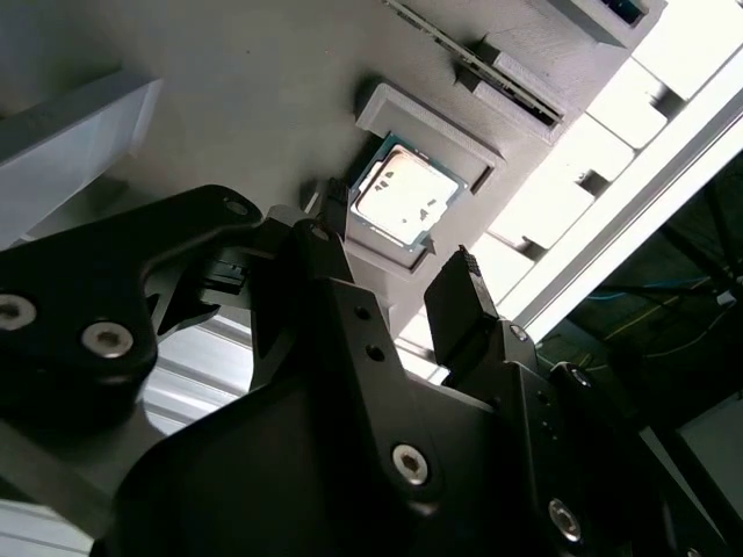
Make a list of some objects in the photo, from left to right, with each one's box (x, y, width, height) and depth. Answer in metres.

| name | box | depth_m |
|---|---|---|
| gray rectangular block | [0, 71, 160, 178] | 0.114 |
| gray plastic holder | [346, 82, 160, 199] | 0.165 |

